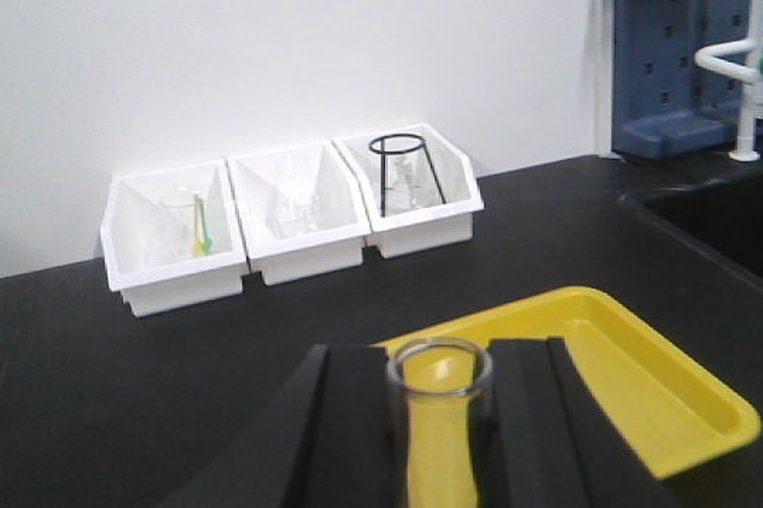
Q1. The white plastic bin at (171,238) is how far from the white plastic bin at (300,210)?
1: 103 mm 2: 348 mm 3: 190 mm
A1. 3

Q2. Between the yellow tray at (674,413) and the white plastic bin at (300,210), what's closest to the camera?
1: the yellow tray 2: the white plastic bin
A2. 1

